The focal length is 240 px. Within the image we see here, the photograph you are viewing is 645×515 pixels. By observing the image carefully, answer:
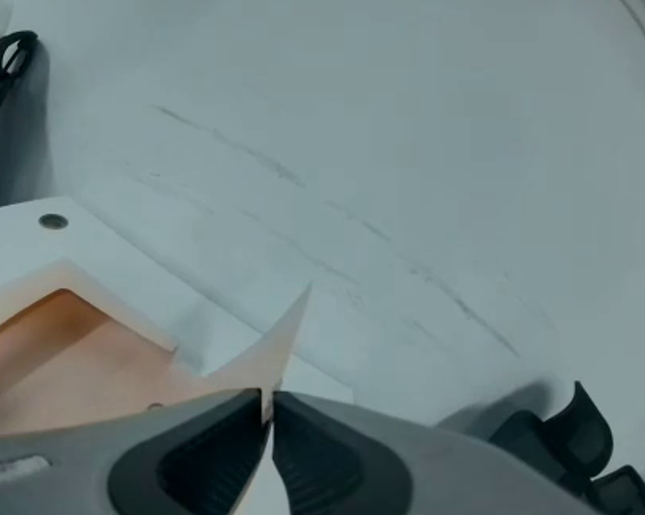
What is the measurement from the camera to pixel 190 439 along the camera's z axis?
0.053 meters

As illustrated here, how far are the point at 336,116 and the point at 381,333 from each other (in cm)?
43.3

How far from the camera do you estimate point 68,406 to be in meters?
0.150

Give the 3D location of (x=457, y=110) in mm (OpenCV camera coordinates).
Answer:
(249, -259, 381)

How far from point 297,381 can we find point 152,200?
49.5 centimetres

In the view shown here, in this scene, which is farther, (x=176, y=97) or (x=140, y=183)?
(x=140, y=183)

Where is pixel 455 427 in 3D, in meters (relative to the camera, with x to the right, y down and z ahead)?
(0.414, 0.484, 0.592)

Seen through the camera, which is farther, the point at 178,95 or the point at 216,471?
the point at 178,95

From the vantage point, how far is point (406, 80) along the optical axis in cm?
36.8

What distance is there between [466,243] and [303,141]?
0.358 m

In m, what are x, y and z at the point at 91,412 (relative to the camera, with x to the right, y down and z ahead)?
(-0.263, 0.187, 0.166)

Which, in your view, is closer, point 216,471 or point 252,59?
point 216,471

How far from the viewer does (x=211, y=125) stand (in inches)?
15.28

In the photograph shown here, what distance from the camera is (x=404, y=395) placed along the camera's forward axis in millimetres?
556

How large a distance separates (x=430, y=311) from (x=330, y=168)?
1.140 ft

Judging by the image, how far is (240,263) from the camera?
466 mm

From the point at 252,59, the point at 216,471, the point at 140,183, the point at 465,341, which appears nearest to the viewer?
the point at 216,471

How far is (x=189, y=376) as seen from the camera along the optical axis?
0.304m

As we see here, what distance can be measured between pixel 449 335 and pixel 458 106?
452 mm

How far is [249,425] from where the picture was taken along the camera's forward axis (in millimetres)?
87

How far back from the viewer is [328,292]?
1.579 ft

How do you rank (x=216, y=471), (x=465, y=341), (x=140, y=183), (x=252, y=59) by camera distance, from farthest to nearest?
1. (x=465, y=341)
2. (x=140, y=183)
3. (x=252, y=59)
4. (x=216, y=471)

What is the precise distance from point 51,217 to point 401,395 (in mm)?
937
